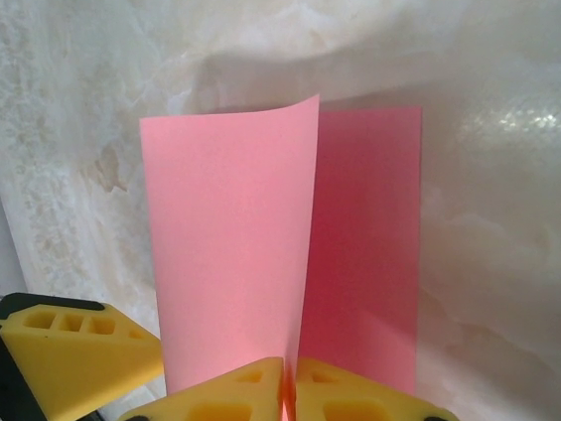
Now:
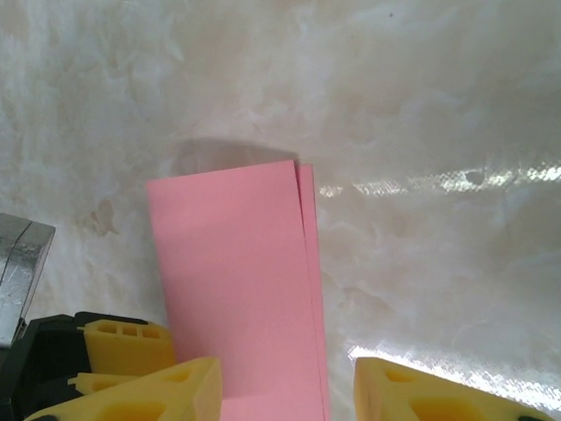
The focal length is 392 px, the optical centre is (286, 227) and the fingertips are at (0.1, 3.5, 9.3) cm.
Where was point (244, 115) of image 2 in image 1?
[296, 17]
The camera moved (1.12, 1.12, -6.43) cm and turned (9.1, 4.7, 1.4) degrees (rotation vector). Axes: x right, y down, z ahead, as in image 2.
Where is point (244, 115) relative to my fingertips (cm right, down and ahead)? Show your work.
Same point in image 1: (296, 17)
Lens distortion: small
Corrected for the turn = (296, 17) rotated by (-9.1, -4.7, -1.4) degrees = (260, 91)
Parallax in y = 91 - 115 = -24 px
Pixels from centre = 91 - 227 = -136 px
Depth = (focal length * move down - pixels from centre * move ahead) / parallax = (392 * 1.12 - (-136) * (-6.43)) / (-24) = (439.04 - 874.48) / (-24) = -435.44 / (-24) = 18.1 cm
Right of the camera = (x - centre x) * depth / focal length = (244 - 286) * 18.1 / 392 = -1.9 cm
Down from the camera = (y - centre y) * depth / focal length = (115 - 227) * 18.1 / 392 = -5.2 cm
Offset = (right, down, depth) - fingertips = (-1.9, -5.2, 18.1) - (0.1, 3.5, 9.3) = (-2.0, -8.7, 8.8) cm
Between the fingers? no
